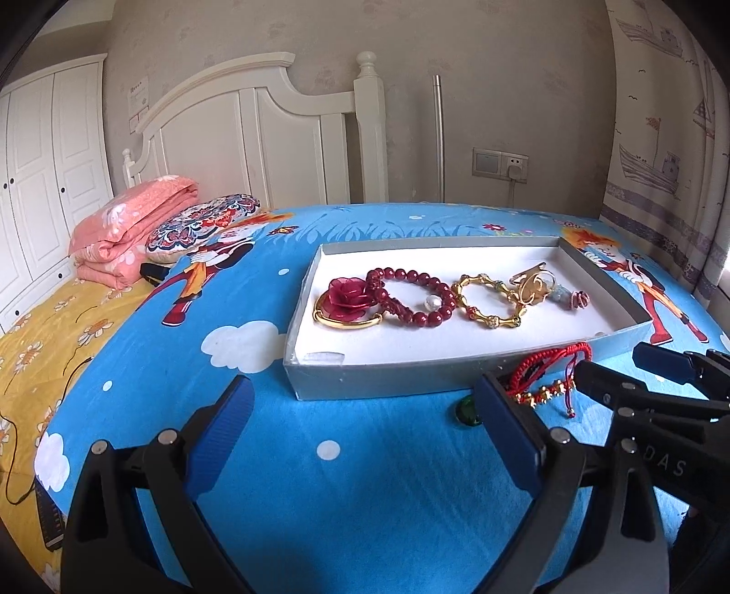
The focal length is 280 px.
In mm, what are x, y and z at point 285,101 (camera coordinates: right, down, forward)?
(-259, -658, 734)

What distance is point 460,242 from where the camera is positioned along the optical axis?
0.948 feet

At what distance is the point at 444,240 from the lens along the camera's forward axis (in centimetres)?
28.8

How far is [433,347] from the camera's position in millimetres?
196

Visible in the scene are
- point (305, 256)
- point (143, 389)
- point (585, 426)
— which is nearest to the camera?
point (585, 426)

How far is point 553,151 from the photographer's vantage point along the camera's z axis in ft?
2.027

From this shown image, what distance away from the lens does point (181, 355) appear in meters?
0.203

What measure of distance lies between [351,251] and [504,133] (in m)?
0.711

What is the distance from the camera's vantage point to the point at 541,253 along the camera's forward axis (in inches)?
11.44

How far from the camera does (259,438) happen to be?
0.143 metres

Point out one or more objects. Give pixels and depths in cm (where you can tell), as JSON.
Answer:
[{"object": "curtain", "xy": [661, 136]}, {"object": "white wardrobe", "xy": [41, 173]}, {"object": "green pendant", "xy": [466, 411], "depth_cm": 14.4}, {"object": "black cable", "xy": [14, 452]}, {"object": "red rose brooch", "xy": [348, 297], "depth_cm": 21.9}, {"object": "gold link bracelet", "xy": [491, 303]}]

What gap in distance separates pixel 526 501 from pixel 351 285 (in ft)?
0.638

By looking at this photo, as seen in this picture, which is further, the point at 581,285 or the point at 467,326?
the point at 581,285

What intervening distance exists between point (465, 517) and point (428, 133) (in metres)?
0.883

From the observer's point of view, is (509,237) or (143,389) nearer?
(143,389)

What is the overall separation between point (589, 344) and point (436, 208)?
392 mm

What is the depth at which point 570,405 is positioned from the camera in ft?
0.432

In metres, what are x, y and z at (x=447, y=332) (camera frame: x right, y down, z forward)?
(0.063, 0.024, 0.206)
